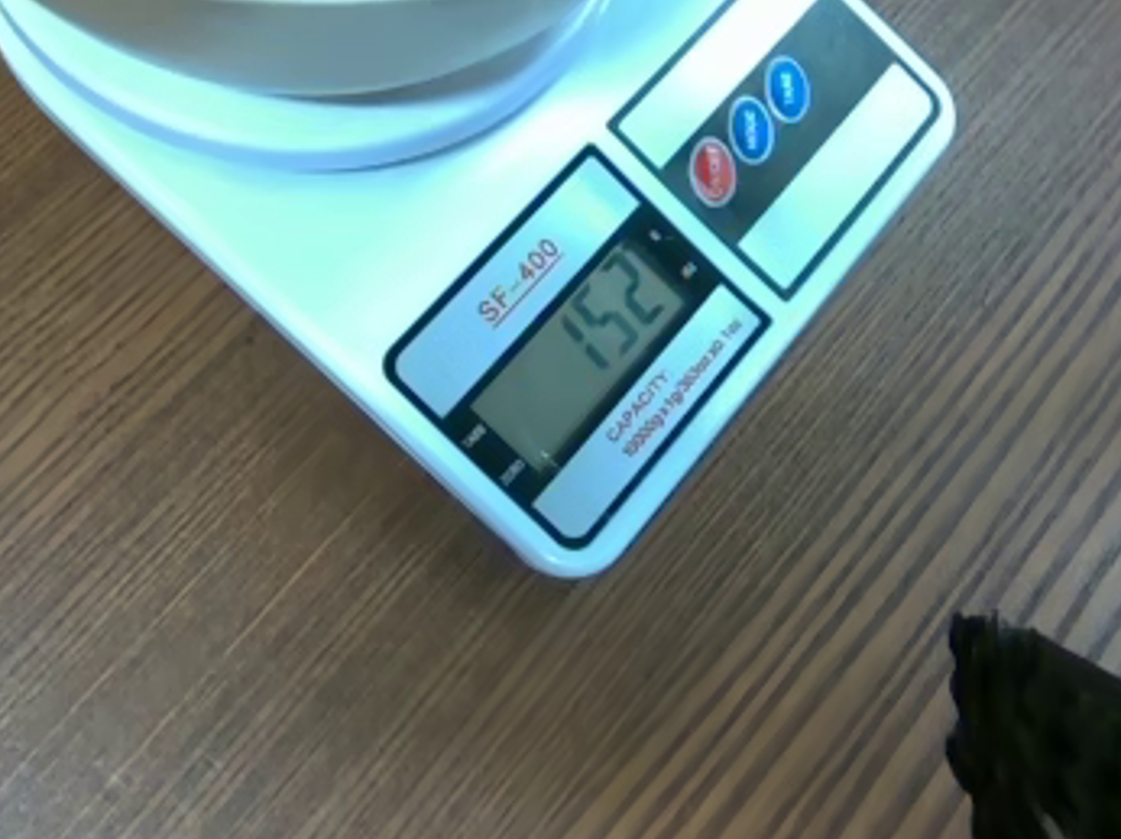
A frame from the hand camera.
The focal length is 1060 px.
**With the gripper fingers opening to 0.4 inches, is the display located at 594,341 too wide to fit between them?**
yes

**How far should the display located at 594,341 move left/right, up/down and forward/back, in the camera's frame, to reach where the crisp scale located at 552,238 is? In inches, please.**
0.3 inches to the left, 0.9 inches up, 0.1 inches forward

